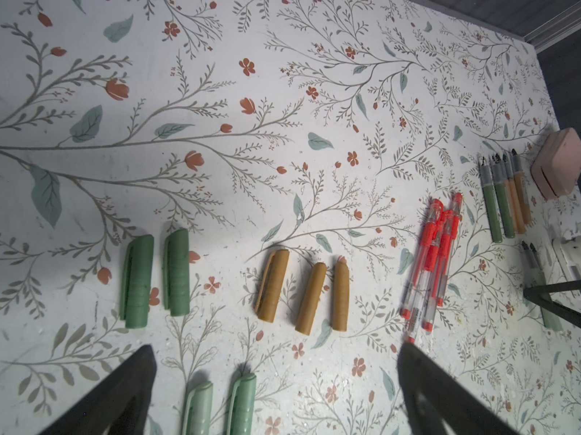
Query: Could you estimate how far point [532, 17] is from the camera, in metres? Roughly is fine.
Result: 0.56
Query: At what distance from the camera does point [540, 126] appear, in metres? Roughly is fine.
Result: 0.52
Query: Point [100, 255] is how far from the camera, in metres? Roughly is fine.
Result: 0.16
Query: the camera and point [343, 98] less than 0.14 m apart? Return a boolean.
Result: False
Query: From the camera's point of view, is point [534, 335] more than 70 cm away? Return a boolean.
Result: False
